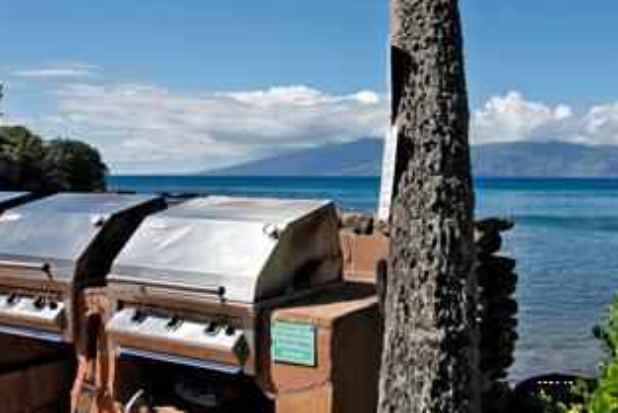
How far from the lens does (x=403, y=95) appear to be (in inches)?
97.7

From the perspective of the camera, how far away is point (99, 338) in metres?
4.16

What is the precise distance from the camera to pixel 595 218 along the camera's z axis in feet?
143

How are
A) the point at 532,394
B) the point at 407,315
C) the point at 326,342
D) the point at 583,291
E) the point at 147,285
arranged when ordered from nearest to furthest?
1. the point at 407,315
2. the point at 326,342
3. the point at 147,285
4. the point at 532,394
5. the point at 583,291

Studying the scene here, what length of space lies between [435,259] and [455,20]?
3.01ft

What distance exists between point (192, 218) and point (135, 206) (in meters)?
0.81

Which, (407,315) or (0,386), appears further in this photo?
(0,386)

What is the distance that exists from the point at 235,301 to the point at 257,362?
31 cm

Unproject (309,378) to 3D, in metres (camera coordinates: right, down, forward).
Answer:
(0.02, 0.79, 3.18)

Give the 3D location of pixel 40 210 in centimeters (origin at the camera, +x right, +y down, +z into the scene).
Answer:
(-171, 1, 479)

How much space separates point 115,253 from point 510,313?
2.83 metres

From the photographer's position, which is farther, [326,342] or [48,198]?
[48,198]

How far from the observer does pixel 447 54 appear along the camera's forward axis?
8.01ft

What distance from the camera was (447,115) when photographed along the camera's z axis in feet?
8.00

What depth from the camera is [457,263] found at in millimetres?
2437

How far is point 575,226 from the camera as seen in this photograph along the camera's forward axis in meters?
36.7

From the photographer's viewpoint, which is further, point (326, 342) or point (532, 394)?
point (532, 394)

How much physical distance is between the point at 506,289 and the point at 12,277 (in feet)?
10.8

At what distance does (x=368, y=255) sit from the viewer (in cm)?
434

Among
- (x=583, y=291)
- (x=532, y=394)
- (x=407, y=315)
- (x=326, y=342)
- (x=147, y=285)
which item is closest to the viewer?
(x=407, y=315)

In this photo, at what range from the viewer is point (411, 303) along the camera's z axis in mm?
2483

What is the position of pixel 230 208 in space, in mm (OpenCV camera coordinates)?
(-436, 4, 4046)

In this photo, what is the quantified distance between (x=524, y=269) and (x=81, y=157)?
47638 mm
